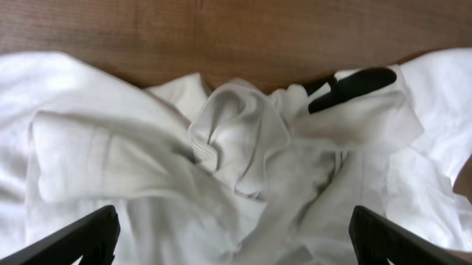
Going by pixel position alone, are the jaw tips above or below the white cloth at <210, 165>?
Below.
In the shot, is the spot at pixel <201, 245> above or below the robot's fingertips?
Below.
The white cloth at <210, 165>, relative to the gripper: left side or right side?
Left.
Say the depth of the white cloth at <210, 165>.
5.8 in.
